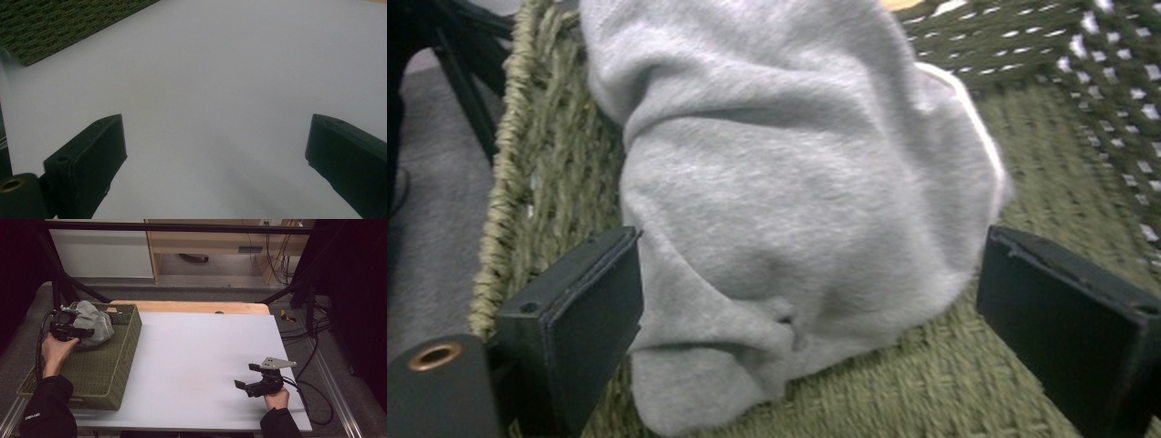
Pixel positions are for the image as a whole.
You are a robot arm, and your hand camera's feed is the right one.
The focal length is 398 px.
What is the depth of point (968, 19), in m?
0.198
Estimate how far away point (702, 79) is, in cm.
11.8
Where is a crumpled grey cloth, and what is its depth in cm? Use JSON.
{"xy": [789, 183], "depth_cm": 11.3}
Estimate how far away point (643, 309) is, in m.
0.107
